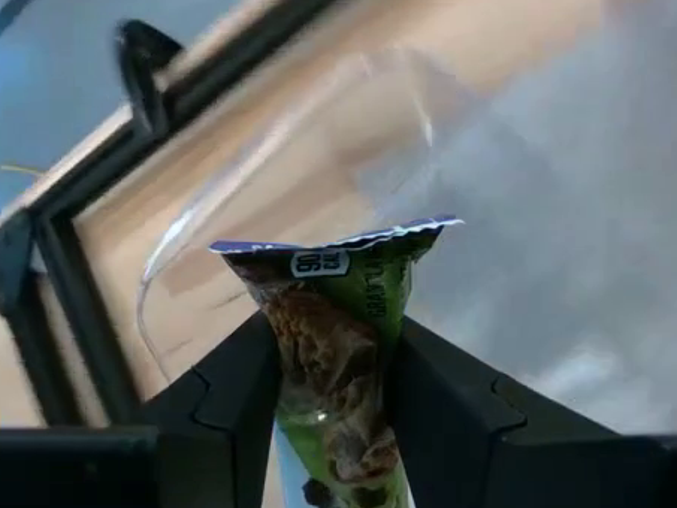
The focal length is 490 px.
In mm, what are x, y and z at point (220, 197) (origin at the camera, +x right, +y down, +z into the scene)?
(-75, -36, 302)

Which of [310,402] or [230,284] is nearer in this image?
[310,402]

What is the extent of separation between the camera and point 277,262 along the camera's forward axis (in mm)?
88

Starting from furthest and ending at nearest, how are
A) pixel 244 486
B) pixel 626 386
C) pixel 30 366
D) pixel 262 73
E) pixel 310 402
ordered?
pixel 30 366 > pixel 262 73 > pixel 626 386 > pixel 310 402 > pixel 244 486

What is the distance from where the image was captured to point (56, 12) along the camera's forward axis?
1.53 meters

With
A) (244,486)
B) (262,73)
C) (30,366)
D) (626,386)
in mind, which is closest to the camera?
(244,486)

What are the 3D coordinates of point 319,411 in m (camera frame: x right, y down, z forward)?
(-0.004, 0.030, 0.093)

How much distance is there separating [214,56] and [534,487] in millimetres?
300

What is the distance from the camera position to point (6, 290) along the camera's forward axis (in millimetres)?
328

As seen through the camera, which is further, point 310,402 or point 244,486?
point 310,402

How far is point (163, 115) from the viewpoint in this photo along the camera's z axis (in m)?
0.29

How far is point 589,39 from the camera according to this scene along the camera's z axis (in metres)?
0.24

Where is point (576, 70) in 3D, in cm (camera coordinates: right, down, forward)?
(11.5, -8.9, 24.6)

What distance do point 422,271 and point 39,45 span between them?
181.9cm

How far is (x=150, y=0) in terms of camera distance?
1.34 m

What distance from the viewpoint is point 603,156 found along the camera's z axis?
0.24 meters

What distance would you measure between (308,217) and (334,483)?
7.73 inches

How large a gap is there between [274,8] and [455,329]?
211 millimetres

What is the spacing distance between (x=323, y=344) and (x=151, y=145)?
0.27 meters

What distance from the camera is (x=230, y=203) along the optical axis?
0.30 m

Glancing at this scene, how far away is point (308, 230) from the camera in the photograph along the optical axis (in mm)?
284

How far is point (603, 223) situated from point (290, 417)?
20.2 cm

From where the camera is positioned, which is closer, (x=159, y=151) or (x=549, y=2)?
(x=549, y=2)
